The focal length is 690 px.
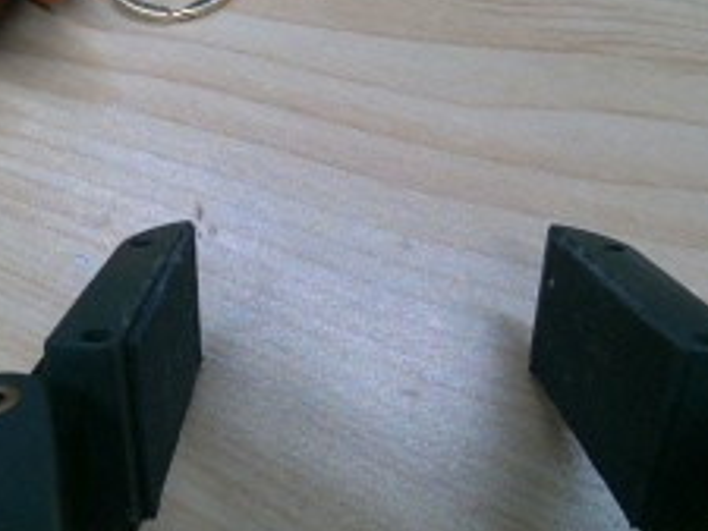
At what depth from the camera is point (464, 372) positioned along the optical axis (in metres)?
0.11

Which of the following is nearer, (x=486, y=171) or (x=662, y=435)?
(x=662, y=435)

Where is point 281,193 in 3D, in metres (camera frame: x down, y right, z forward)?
(-0.013, -0.013, 0.123)

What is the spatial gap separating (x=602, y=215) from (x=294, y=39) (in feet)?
0.23

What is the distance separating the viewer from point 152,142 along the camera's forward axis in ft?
0.42

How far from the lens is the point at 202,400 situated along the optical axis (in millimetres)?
105

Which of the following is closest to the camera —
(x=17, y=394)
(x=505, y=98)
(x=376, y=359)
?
(x=17, y=394)

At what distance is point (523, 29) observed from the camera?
0.481 feet

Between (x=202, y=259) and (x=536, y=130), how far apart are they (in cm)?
6.8

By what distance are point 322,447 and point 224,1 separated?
9.7 cm

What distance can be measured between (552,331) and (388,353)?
27mm

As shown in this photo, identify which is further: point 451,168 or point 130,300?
point 451,168

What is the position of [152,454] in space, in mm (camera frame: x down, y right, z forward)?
(20, -22, 73)

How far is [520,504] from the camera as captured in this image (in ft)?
0.33

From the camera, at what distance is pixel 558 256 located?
0.09 meters

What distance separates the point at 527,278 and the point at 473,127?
0.03 meters

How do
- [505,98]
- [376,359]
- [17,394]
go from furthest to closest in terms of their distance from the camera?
1. [505,98]
2. [376,359]
3. [17,394]

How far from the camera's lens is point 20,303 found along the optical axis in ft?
0.36

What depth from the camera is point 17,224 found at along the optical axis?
117 millimetres

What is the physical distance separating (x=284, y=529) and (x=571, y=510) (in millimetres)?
42

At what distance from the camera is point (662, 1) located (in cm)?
15.4

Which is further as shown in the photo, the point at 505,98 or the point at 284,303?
the point at 505,98

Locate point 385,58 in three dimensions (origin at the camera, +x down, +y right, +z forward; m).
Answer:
(-0.043, 0.006, 0.140)
